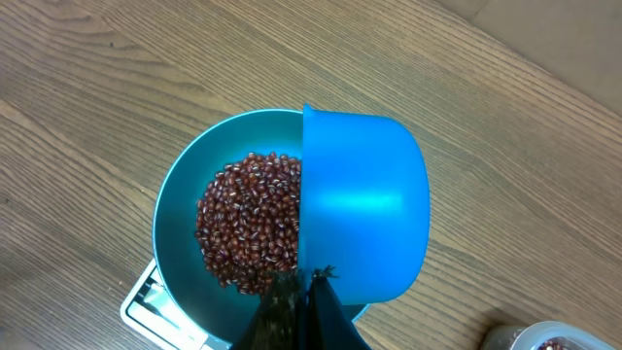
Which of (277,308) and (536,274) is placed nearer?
(277,308)

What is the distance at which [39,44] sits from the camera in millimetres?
325

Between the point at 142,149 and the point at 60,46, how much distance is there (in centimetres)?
14.3

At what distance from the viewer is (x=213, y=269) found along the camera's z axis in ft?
0.831

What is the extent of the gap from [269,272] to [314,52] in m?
0.242

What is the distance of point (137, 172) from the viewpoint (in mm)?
311

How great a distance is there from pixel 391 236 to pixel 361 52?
0.305 m

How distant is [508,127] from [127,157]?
1.372ft

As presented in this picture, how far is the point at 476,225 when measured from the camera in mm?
339

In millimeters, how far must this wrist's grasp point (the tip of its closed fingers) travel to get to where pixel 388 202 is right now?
39

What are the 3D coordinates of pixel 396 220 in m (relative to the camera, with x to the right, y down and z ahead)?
(0.029, 0.016, 0.106)

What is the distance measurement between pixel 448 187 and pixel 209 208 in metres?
0.249

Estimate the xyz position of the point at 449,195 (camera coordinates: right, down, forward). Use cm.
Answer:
(15.3, 2.4, 34.2)

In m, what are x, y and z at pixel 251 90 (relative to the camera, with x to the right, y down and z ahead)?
(-0.062, -0.089, 0.340)

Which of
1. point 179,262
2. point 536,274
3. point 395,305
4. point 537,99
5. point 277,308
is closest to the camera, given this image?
point 277,308

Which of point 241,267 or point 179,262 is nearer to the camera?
point 179,262

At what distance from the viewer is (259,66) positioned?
34.6 centimetres

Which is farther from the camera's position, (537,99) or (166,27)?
(537,99)

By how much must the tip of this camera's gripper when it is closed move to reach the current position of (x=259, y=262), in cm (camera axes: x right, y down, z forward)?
(-4.0, 3.7, 16.0)

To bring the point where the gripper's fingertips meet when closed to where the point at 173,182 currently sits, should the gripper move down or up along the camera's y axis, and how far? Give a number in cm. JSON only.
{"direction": "up", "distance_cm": 2.9}

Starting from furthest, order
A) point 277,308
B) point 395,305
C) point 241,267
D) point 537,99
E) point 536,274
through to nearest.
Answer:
1. point 537,99
2. point 536,274
3. point 395,305
4. point 241,267
5. point 277,308

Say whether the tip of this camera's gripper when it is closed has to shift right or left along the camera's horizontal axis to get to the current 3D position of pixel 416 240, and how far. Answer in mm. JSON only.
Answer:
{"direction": "right", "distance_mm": 37}

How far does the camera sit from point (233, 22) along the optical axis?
1.157ft

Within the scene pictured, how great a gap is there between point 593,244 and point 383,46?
325mm

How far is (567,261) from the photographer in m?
0.342

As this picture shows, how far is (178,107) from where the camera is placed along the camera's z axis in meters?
0.328

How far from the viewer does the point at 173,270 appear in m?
0.215
